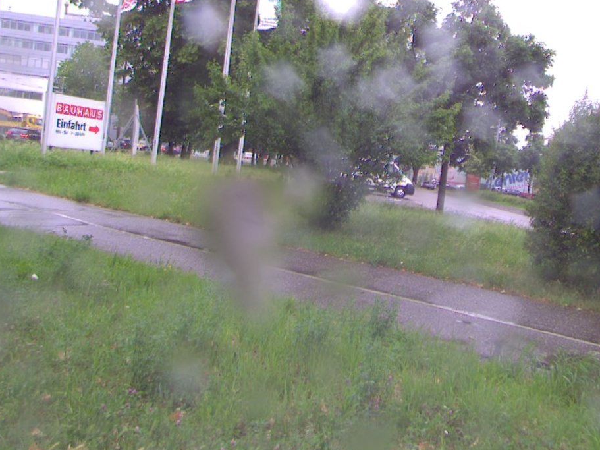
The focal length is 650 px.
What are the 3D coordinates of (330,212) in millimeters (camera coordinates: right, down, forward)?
(664, -263, 13737)

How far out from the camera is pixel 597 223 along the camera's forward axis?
9.07 meters

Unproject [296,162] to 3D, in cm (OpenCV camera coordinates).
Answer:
(-6, -129, 1389)

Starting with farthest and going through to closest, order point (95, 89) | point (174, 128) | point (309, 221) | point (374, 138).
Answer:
point (174, 128), point (309, 221), point (374, 138), point (95, 89)

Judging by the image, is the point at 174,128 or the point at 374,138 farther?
the point at 174,128

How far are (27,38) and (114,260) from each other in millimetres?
2700

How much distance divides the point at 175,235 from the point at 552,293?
20.9 feet

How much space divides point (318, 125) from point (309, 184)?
2.06 m

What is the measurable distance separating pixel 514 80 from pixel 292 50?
8133 mm

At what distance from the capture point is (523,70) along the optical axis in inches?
721

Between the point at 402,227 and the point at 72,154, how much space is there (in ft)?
46.0

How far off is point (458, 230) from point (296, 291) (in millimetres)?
6963

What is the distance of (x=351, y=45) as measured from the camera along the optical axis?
13884mm

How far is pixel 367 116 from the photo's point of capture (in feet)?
46.0

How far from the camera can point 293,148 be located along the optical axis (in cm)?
1344

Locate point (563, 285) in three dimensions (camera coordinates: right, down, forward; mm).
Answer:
(4007, 892, 9541)

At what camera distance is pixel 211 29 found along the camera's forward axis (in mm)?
45396

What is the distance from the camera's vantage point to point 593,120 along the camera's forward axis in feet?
31.1

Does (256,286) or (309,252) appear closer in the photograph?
(256,286)

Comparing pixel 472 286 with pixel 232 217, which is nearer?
pixel 472 286

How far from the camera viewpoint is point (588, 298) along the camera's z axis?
9.14 meters

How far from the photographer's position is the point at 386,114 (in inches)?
534

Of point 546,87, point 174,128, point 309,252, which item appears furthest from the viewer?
point 174,128
